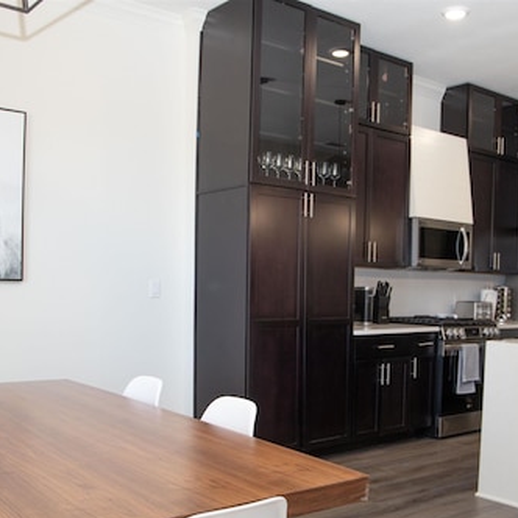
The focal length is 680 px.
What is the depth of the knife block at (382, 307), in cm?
538.5
